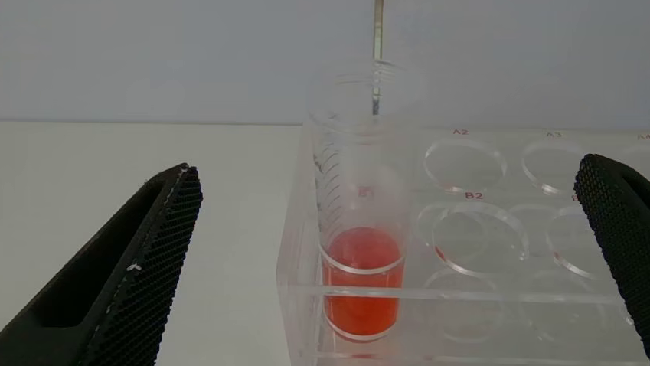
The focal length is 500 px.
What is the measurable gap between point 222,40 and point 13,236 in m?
0.15

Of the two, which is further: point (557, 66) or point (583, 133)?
point (583, 133)

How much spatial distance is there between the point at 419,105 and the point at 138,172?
17.2 centimetres

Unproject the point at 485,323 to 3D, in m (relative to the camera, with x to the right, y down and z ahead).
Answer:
(0.063, 0.056, 0.193)

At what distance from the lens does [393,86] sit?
300 mm

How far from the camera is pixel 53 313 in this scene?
8.2 centimetres

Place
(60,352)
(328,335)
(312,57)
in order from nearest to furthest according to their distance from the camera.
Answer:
(60,352), (328,335), (312,57)

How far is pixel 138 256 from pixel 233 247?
155 mm

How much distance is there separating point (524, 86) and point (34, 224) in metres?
0.28

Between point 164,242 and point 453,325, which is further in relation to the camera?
point 453,325

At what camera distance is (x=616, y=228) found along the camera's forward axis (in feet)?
0.34

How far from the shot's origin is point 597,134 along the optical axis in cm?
31.1

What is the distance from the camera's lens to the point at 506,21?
26.8cm

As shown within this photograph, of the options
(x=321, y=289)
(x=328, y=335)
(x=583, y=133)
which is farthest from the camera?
(x=583, y=133)

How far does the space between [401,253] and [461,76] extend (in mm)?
161

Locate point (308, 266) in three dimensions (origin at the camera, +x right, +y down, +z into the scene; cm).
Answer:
(-0.5, 2.8, 16.5)

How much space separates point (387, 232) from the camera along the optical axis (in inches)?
6.89

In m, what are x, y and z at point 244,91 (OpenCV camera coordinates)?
(-0.049, -0.056, 0.310)

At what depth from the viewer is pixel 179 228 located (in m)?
0.11

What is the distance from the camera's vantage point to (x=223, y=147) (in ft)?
1.01

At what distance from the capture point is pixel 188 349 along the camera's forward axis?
208 millimetres

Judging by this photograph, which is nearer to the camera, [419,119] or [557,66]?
[557,66]

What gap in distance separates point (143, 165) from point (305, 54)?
11.5cm
